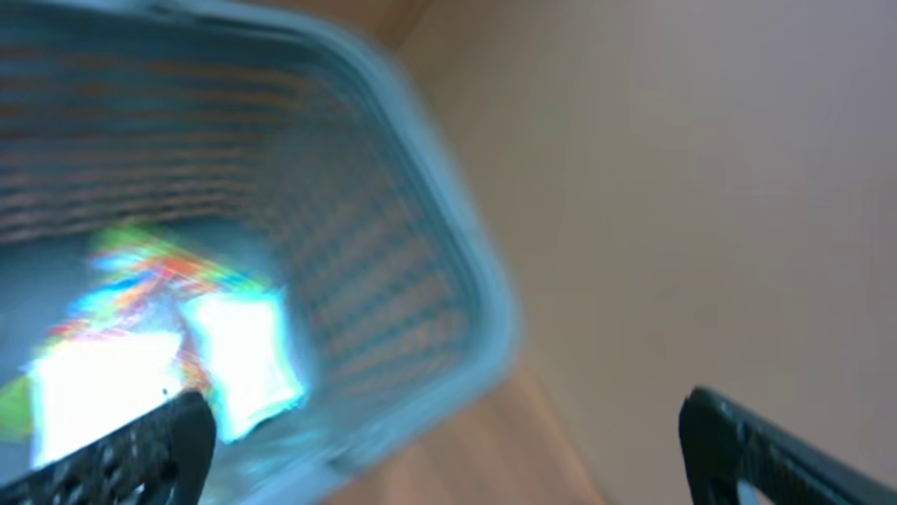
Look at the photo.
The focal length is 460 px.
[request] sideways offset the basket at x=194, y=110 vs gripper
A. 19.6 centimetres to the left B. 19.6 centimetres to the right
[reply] A
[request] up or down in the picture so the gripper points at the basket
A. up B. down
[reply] A
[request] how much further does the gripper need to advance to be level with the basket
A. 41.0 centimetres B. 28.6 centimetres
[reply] B
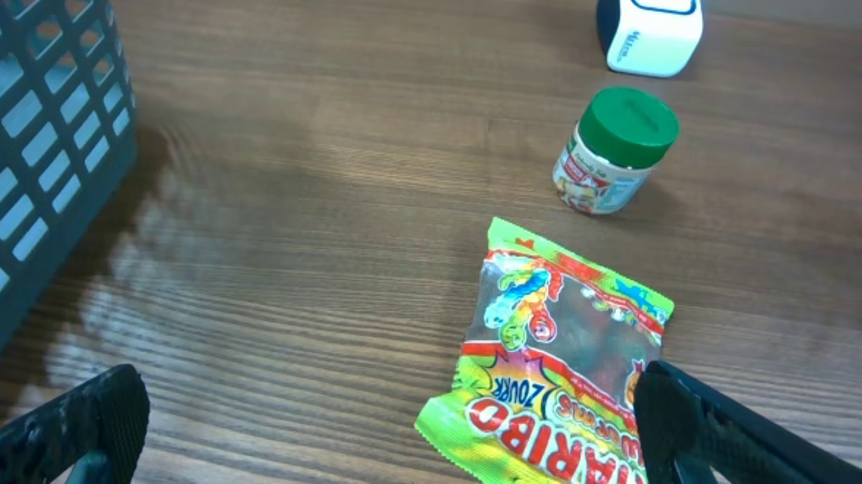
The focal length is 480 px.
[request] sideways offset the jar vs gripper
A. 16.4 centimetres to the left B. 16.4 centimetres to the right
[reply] B
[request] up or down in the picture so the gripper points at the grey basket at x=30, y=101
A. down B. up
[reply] B
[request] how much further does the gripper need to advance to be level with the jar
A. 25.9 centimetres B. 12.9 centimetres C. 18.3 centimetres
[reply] A
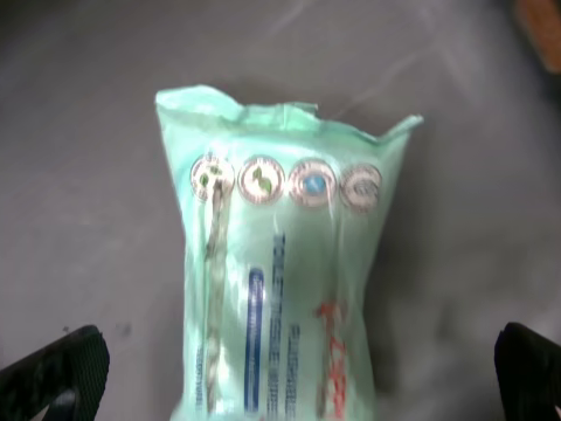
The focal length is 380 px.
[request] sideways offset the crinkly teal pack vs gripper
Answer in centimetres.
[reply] 0.4 centimetres to the left
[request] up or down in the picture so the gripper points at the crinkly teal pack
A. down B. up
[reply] B
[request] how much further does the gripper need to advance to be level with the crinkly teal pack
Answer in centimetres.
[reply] 2.4 centimetres
